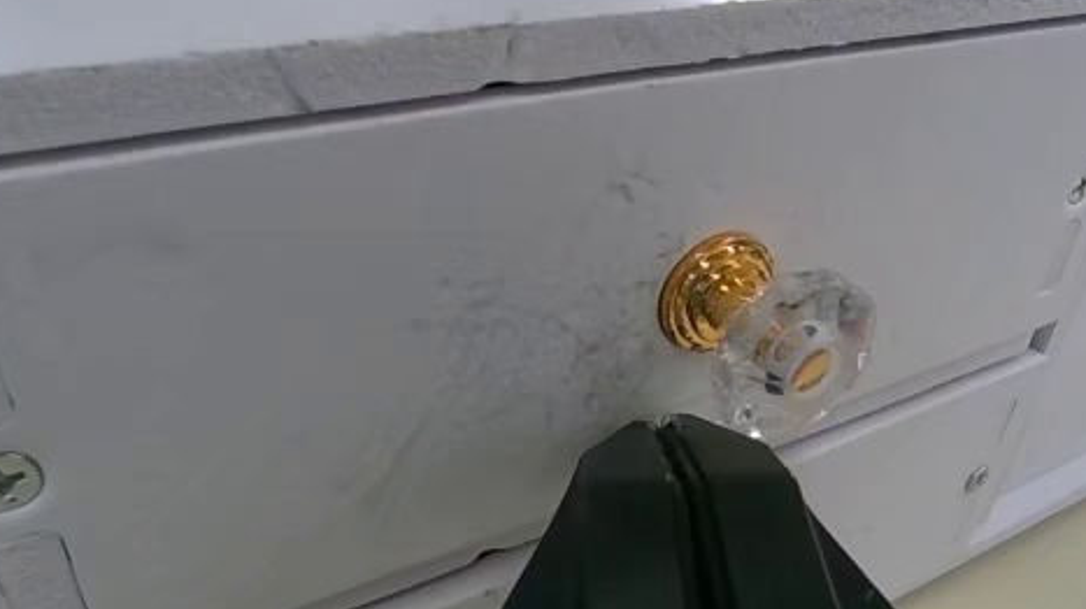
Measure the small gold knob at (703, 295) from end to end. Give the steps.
Actual span ~ 1.3 cm
Endpoints: (670, 337), (751, 238)
Span in the image = sqrt((751 - 670)**2 + (337 - 238)**2) = 128 px
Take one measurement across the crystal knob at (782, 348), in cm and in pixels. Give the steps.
Actual span ~ 2.2 cm
Endpoints: (661, 297), (855, 380)
Span in the image = sqrt((855 - 661)**2 + (380 - 297)**2) = 211 px
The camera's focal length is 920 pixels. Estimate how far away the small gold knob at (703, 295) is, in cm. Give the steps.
Depth = focal length * actual span / span in the image = 920 * 1.3 / 128 = 9.3 cm
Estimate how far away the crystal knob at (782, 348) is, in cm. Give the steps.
Depth = focal length * actual span / span in the image = 920 * 2.2 / 211 = 9.6 cm
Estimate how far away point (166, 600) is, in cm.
8.1
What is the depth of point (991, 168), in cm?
11.0
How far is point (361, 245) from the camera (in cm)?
7.1
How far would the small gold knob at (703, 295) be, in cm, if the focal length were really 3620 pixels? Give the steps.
Depth = focal length * actual span / span in the image = 3620 * 1.3 / 128 = 36.8 cm
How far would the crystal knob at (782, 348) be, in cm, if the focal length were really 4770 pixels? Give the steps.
Depth = focal length * actual span / span in the image = 4770 * 2.2 / 211 = 49.7 cm
